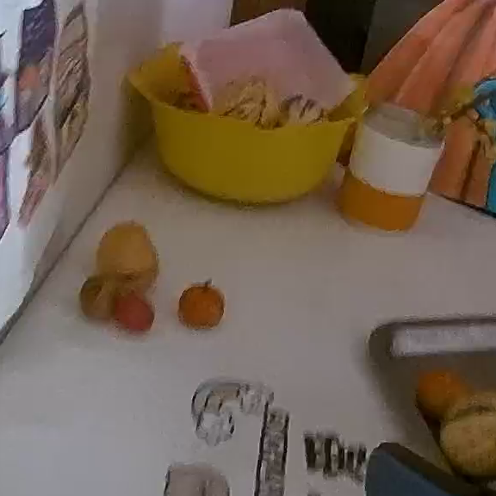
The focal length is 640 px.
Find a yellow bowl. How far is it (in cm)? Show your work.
Pixel: (226, 159)
Endpoints: (152, 114), (339, 148)
Size in the image = √((339 - 152)² + (148 - 114)²) = 190 px
Real size ≈ 16.2 cm
Depth = focal length × real size / size in the image = 640 × 16.2 / 190 = 54.6 cm
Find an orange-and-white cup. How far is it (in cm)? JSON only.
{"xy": [393, 159], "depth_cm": 51.9}
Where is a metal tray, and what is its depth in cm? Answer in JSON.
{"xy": [493, 354], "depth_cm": 42.3}
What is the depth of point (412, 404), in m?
0.362
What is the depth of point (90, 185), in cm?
50.1
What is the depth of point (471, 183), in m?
0.870
